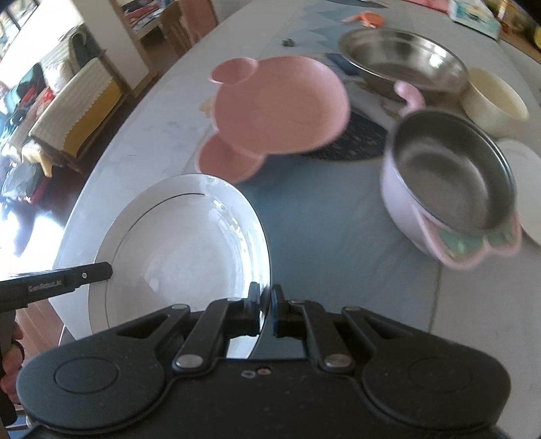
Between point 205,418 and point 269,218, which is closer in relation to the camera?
point 205,418

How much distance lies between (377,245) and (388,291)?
0.043 metres

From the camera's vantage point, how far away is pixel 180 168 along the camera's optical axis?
0.952 ft

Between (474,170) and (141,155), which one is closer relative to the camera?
(474,170)

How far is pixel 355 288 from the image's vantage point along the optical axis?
0.200 metres

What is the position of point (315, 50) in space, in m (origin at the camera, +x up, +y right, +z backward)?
(0.314, 0.088, -0.350)

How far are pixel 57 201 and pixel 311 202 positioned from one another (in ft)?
7.026

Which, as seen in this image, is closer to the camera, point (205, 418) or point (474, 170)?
point (205, 418)

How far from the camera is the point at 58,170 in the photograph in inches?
64.57

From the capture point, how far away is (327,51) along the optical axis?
0.344 m

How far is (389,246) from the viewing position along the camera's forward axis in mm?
207

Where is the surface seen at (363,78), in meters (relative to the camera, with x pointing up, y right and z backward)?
(0.208, 0.134, -0.281)

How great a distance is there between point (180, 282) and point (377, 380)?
166 millimetres

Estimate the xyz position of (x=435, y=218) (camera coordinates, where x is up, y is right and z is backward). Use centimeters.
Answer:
(0.8, 11.0, -13.6)

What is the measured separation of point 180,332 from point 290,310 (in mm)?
45

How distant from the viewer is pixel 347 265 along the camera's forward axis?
209mm

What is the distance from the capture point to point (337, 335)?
0.069 meters

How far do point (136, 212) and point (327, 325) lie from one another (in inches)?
7.39

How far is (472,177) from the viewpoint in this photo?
176 millimetres

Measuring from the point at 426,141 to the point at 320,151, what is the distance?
0.377ft

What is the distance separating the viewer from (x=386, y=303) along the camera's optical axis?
18.9 cm

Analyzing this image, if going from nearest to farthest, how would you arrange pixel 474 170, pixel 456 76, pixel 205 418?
pixel 205 418 < pixel 474 170 < pixel 456 76

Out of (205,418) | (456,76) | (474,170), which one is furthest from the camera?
(456,76)
